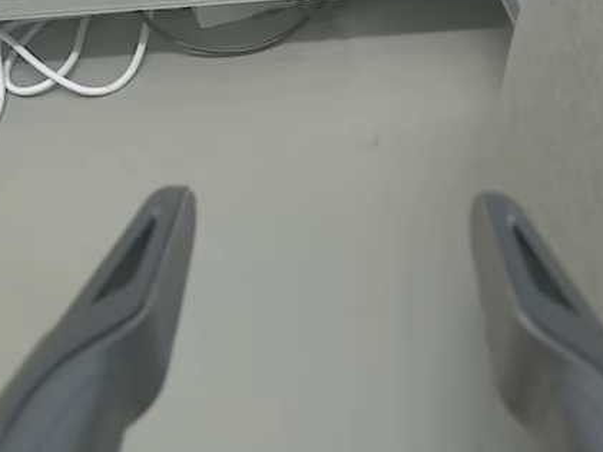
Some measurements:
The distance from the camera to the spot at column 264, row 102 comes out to 59.1 centimetres.
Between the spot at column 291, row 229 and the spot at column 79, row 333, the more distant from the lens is the spot at column 291, row 229.
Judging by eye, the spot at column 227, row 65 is 62.6 centimetres from the camera.
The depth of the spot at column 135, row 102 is 60.1 centimetres.
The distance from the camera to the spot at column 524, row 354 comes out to 8.0 centimetres.
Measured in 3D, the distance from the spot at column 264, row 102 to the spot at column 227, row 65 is 6.4 centimetres.
